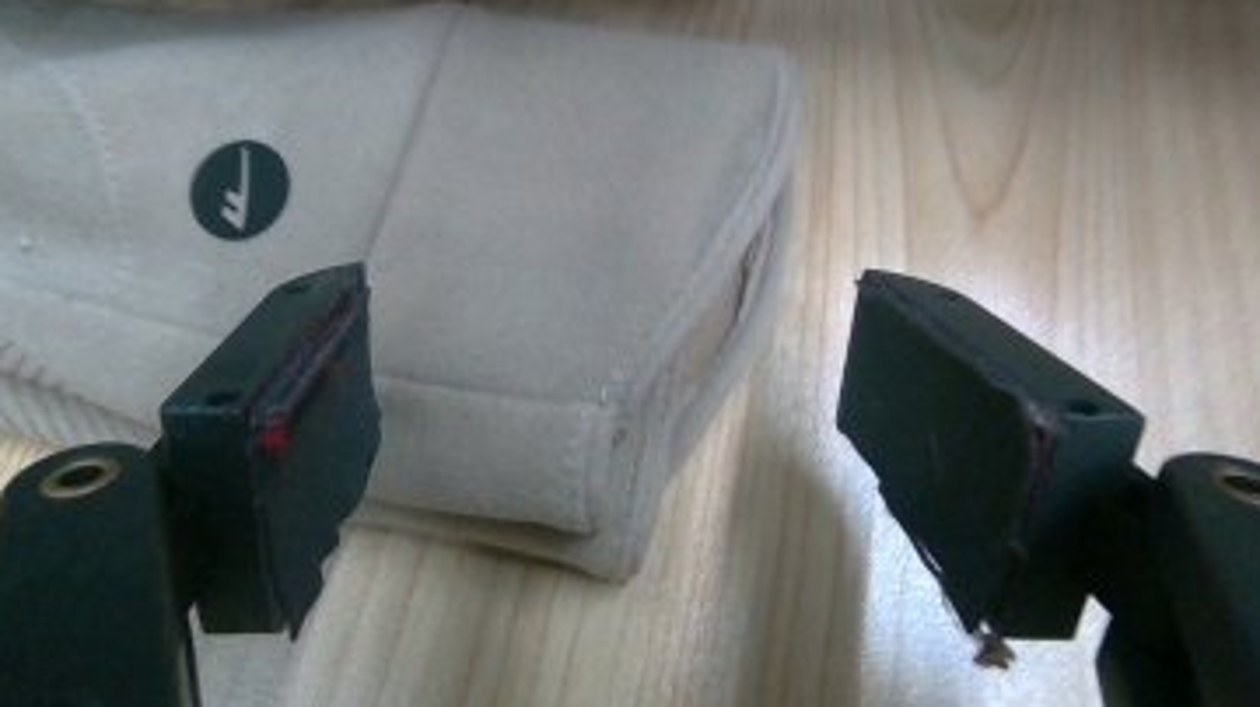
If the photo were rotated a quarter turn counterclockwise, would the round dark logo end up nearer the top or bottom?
bottom
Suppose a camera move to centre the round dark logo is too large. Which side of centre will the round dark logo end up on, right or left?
right
